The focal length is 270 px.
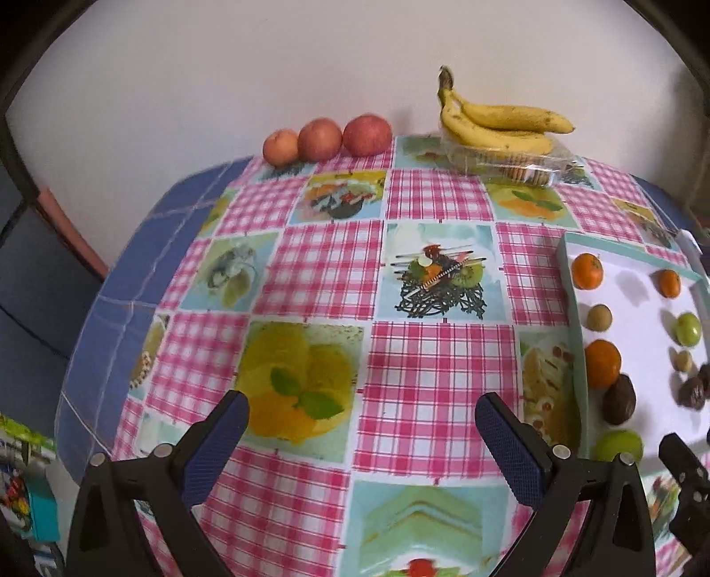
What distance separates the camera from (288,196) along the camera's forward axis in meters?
0.349

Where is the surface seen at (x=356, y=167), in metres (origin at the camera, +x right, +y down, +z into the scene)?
(-0.005, -0.217, 0.369)

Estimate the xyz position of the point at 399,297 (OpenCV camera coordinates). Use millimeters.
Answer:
(36, -13, 241)

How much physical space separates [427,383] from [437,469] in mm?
66

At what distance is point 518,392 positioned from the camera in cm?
17.9

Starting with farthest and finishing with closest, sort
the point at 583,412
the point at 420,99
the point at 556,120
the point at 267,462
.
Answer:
1. the point at 420,99
2. the point at 556,120
3. the point at 267,462
4. the point at 583,412

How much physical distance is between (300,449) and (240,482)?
6.3 cm

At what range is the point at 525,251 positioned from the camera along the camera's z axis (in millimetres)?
239

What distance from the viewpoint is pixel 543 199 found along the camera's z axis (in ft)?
0.895

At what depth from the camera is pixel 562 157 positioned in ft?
0.803

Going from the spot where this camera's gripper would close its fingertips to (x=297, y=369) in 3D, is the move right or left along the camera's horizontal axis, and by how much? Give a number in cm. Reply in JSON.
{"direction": "left", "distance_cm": 5.2}

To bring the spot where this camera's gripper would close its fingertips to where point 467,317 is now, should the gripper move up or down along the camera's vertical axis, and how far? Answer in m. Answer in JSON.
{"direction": "up", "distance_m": 0.030}

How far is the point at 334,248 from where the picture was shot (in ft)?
0.937

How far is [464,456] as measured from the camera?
0.164 metres

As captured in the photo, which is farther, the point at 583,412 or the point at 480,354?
the point at 480,354

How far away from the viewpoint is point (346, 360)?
219 millimetres

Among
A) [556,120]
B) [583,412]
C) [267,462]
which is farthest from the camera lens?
[556,120]

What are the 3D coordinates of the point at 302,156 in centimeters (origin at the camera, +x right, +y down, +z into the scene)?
(-9.6, -26.1, 39.7)

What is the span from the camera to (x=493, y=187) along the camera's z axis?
11.64 inches

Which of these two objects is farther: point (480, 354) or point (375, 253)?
point (375, 253)

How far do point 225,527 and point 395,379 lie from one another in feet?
0.636

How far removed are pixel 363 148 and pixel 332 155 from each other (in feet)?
0.189

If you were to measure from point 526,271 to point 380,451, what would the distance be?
0.211m

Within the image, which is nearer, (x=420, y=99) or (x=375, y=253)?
(x=375, y=253)

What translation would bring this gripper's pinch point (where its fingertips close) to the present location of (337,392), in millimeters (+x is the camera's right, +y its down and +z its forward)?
(-17, 28, 76)

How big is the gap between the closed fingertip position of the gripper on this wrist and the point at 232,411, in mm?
63

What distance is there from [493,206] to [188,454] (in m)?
0.337
